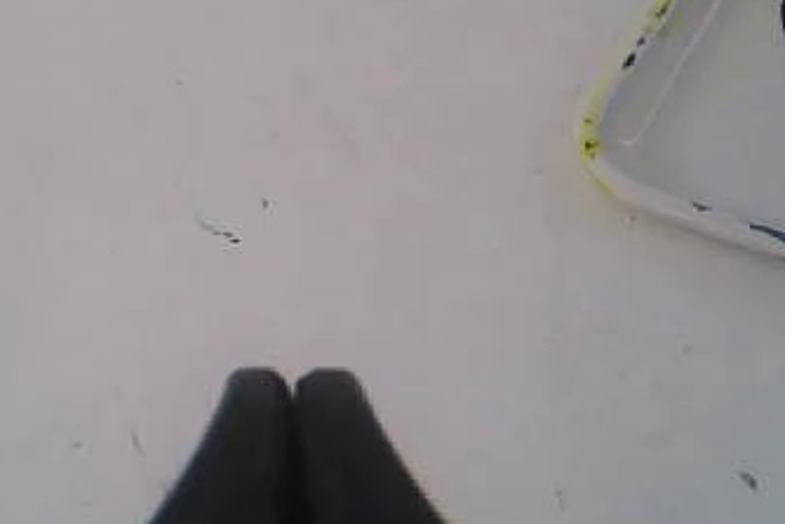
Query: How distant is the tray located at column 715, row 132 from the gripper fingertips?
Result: Distance is 24.3 cm.
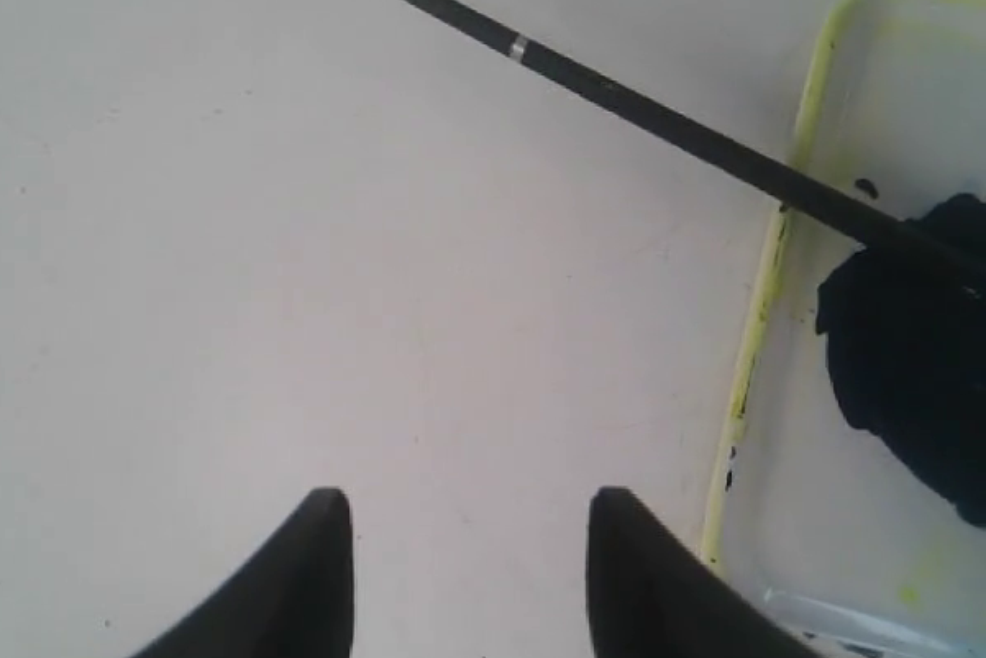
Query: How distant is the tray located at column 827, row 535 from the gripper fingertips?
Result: Distance is 23.7 cm.
